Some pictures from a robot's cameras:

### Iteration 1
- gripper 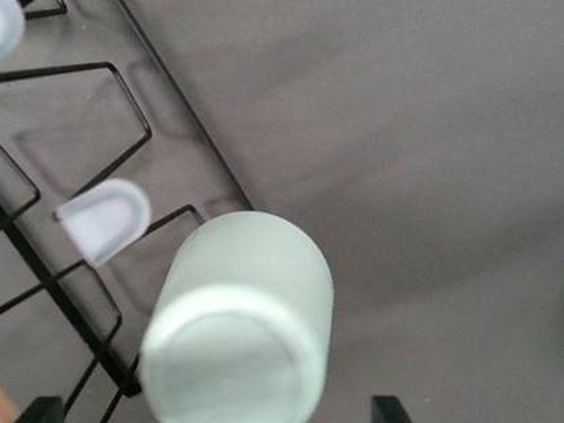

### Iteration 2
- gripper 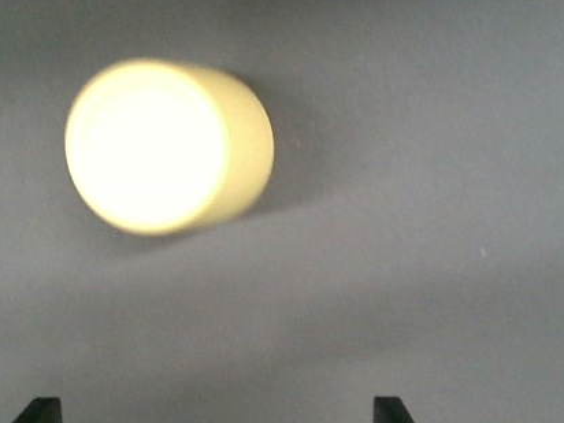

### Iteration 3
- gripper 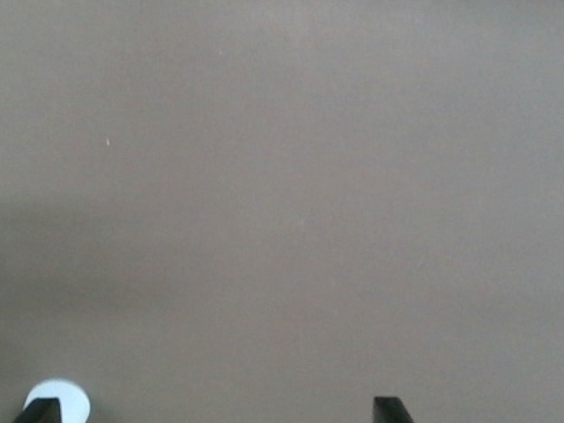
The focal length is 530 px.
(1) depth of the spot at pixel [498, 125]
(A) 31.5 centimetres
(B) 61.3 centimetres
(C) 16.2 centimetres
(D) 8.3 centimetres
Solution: (B)
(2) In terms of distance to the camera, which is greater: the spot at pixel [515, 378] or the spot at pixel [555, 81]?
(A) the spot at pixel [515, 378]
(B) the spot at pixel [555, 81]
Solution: (A)
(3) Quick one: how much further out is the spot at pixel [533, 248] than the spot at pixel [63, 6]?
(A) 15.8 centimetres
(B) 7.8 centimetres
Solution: (A)
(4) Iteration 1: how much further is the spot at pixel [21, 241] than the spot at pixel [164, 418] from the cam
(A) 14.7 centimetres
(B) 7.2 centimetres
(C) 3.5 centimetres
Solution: (A)
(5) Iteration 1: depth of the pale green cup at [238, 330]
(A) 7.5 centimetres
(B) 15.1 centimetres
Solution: (B)
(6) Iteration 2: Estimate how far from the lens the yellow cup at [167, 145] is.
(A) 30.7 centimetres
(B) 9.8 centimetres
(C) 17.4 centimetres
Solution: (C)
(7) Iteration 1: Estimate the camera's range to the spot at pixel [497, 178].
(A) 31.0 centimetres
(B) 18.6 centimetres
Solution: (A)
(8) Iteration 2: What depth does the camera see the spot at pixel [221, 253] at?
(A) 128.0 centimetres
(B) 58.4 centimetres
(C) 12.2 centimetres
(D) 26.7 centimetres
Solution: (D)
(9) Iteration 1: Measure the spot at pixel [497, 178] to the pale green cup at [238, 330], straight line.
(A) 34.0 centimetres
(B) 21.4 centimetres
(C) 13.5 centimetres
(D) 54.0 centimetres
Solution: (B)
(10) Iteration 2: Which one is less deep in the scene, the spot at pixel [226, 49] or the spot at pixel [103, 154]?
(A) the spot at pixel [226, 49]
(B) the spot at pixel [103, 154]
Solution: (B)
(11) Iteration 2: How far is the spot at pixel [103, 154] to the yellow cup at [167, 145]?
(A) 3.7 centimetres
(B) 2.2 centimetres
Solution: (B)
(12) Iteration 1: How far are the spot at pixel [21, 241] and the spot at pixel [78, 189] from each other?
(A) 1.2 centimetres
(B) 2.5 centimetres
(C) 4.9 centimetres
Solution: (C)
